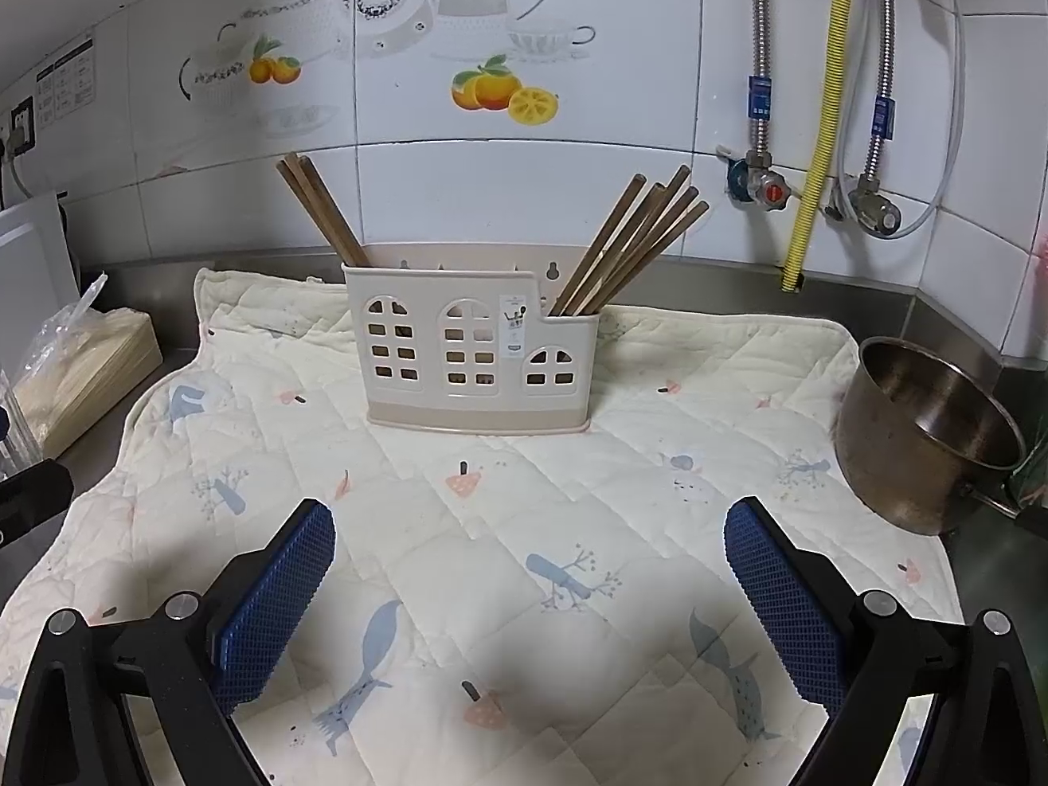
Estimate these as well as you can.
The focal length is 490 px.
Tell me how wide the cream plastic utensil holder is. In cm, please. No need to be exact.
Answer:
The cream plastic utensil holder measures 19 cm across.
